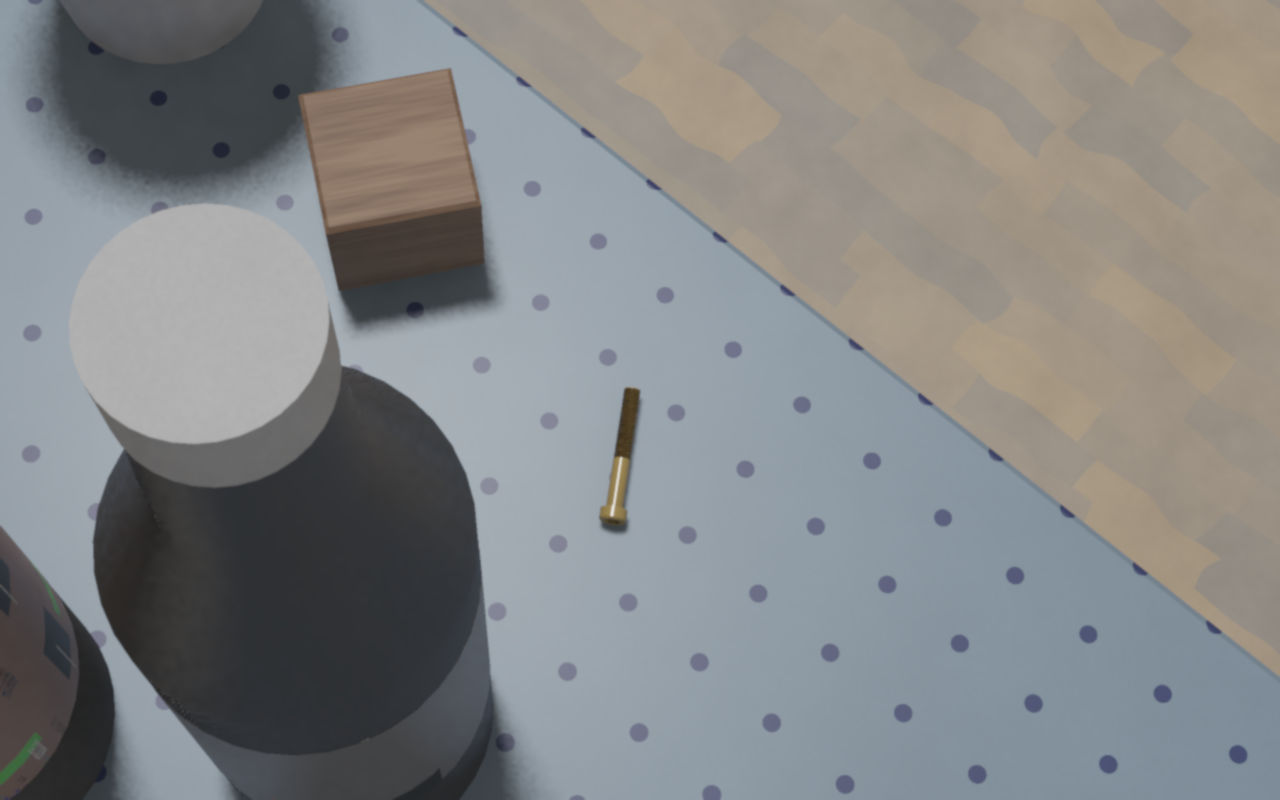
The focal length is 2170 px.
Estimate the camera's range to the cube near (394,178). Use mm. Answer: 474
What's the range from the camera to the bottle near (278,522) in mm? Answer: 281
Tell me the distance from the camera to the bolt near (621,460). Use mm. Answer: 486
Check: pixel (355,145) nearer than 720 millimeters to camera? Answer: Yes.
